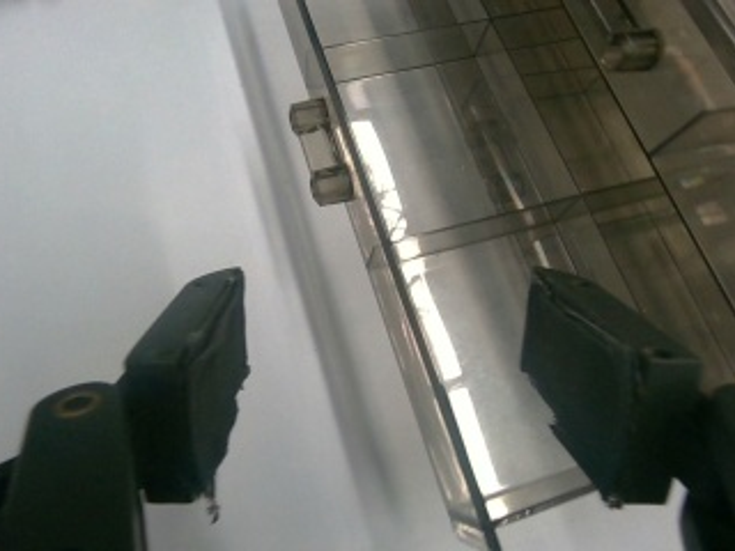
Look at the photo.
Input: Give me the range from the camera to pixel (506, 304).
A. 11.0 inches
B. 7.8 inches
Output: B
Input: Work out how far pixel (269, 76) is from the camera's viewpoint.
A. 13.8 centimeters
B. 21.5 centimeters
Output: B
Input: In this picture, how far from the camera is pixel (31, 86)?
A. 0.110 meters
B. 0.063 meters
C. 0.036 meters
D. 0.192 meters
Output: D
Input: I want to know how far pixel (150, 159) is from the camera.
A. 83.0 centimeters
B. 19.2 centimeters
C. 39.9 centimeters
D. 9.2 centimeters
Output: B
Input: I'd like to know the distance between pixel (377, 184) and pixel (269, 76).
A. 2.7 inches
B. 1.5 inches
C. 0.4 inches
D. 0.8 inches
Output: A
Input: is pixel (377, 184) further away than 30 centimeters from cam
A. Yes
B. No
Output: B
